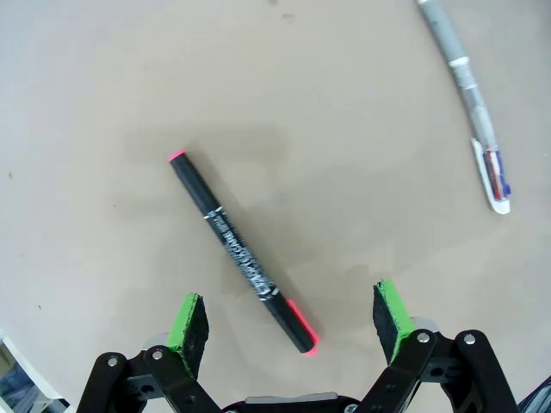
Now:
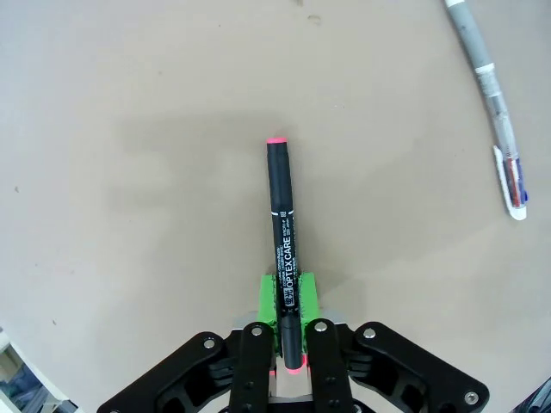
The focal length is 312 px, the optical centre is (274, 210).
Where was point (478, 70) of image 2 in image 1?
[451, 63]
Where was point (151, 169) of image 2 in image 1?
[136, 162]
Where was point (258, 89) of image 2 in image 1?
[235, 86]
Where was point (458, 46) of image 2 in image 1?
[432, 41]
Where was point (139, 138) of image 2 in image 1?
[125, 133]
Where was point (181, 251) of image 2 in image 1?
[162, 242]
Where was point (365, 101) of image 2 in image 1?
[338, 95]
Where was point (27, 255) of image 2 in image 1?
[20, 246]
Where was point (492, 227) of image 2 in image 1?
[475, 221]
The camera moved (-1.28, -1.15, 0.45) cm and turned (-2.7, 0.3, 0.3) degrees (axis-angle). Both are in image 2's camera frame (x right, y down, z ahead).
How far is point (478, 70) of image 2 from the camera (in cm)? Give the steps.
Match in image 1: (451, 63)
Lens distortion: too large to triangulate
Depth ~ 12.5 cm
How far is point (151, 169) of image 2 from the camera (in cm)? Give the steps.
Match in image 1: (136, 162)
Lens distortion: too large to triangulate
Depth ~ 14.5 cm
